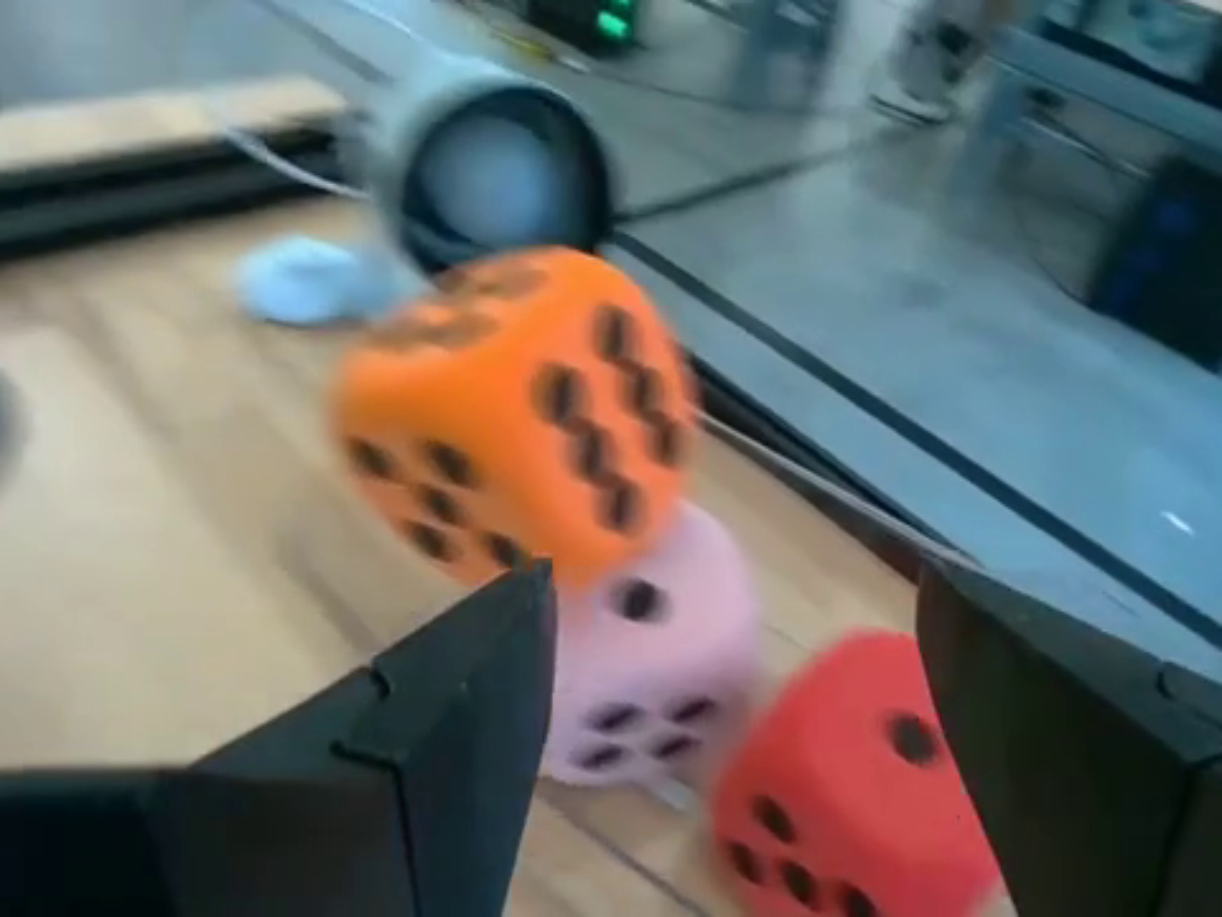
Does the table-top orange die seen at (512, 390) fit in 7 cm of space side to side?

Nope

